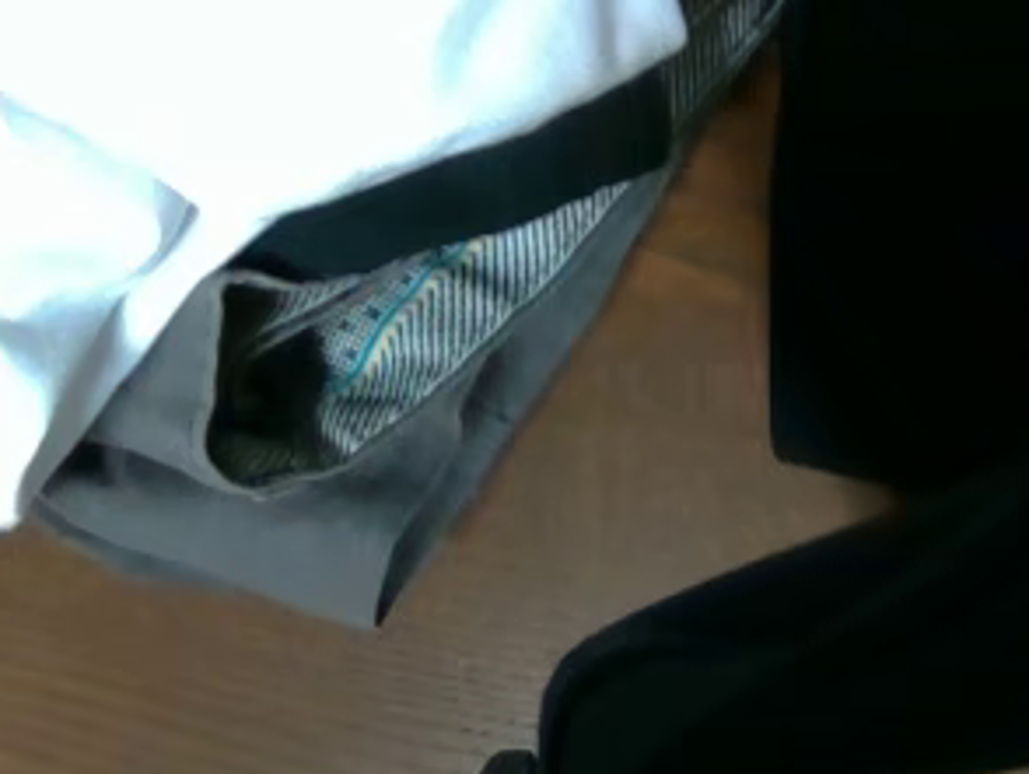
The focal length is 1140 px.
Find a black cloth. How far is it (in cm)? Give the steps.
Pixel: (488, 190)
Endpoints: (270, 272), (668, 116)
Size in the image = √((668 - 270)² + (272 - 116)²) = 427 px
Real size ≈ 7.8 cm
Distance = focal length · real size / size in the image = 1140 · 7.8 / 427 = 20.8 cm
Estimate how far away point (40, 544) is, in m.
0.32
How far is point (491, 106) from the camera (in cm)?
18.3
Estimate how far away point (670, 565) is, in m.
0.28
